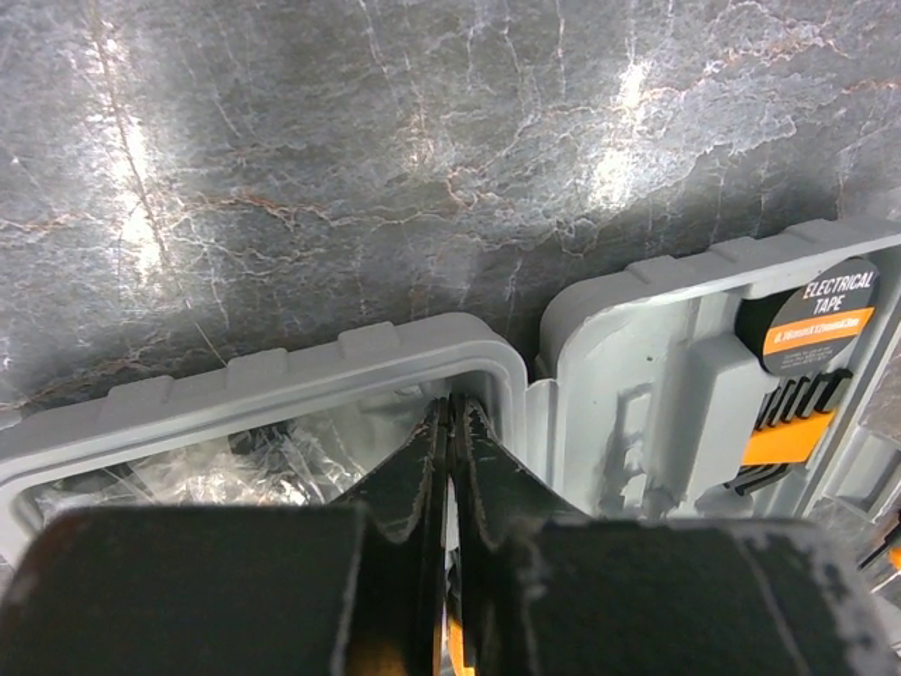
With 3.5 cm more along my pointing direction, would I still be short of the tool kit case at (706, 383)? No.
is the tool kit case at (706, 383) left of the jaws No.
